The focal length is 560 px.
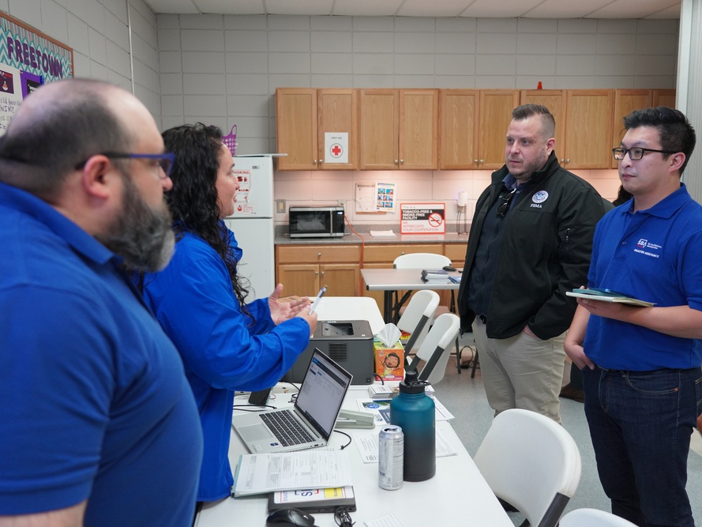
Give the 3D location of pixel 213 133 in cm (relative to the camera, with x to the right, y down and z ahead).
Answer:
(-36, -34, 149)

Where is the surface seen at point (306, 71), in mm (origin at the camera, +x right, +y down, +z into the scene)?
(-461, -1999, 5831)

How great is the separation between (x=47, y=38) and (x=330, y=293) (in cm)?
326

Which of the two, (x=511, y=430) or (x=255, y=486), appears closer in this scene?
(x=255, y=486)

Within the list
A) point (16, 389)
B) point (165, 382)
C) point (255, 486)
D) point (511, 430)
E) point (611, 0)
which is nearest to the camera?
point (16, 389)

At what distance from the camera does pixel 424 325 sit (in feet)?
9.77

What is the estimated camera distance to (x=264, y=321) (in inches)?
69.4

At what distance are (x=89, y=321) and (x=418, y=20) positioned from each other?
588 centimetres

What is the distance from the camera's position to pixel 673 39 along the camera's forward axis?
598 centimetres

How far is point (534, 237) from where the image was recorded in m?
2.34

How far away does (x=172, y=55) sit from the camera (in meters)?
5.73

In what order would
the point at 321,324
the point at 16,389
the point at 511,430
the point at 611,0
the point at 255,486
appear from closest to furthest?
the point at 16,389, the point at 255,486, the point at 511,430, the point at 321,324, the point at 611,0

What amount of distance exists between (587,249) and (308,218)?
368cm

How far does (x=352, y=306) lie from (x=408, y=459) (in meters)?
2.01

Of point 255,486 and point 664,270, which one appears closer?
point 255,486

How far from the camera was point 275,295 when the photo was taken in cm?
187

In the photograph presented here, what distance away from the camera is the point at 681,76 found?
4.13m

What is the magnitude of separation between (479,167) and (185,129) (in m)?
4.70

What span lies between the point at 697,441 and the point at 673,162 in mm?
2269

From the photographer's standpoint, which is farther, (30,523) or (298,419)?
(298,419)

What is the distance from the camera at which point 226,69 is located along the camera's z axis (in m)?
5.80

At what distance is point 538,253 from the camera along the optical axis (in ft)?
7.72

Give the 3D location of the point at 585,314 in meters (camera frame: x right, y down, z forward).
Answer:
(0.87, 0.19, 2.08)
